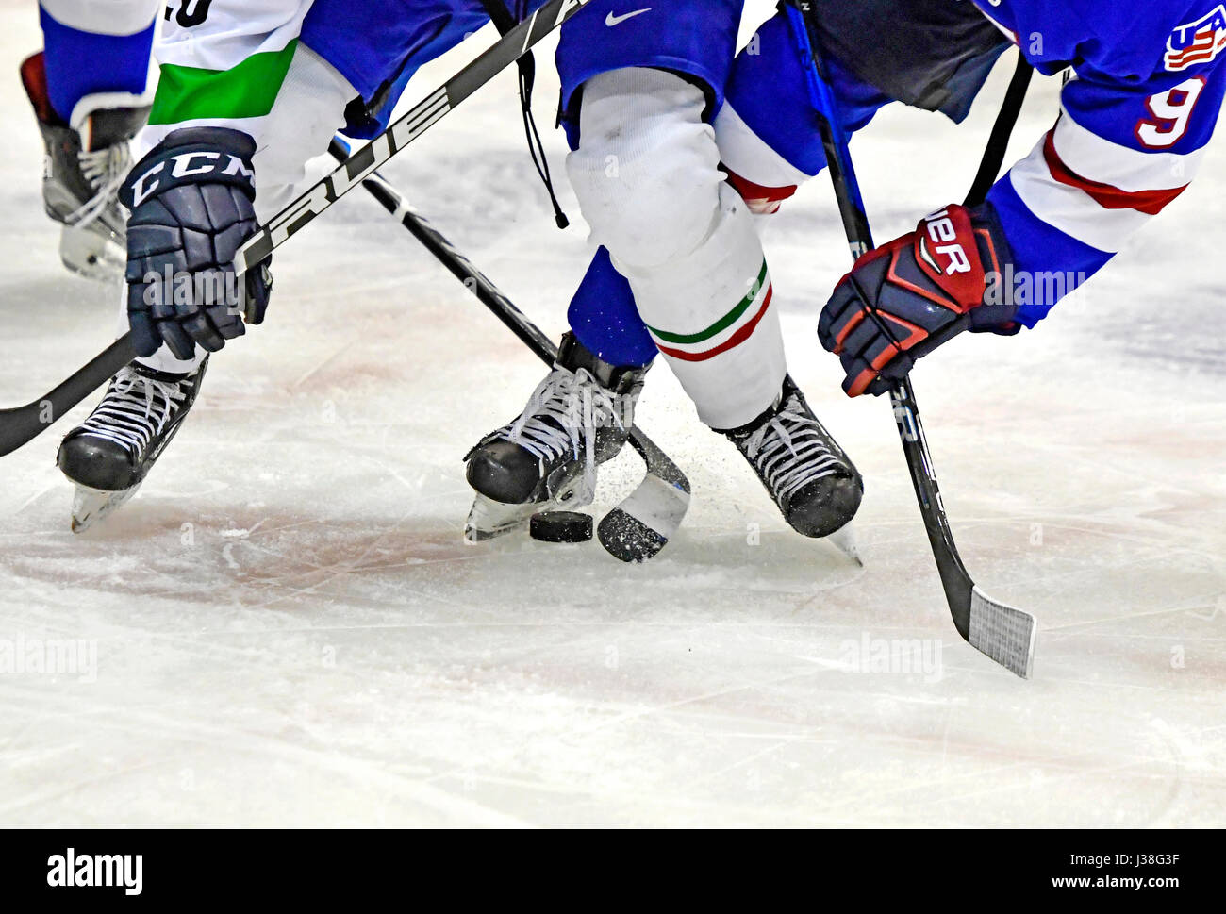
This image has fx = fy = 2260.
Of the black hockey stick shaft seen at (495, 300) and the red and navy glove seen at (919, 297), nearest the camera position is the red and navy glove.
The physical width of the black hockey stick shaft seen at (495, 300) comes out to 0.03 meters.
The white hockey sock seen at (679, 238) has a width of 0.18 meters.
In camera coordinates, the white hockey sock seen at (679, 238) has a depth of 2.82 meters.
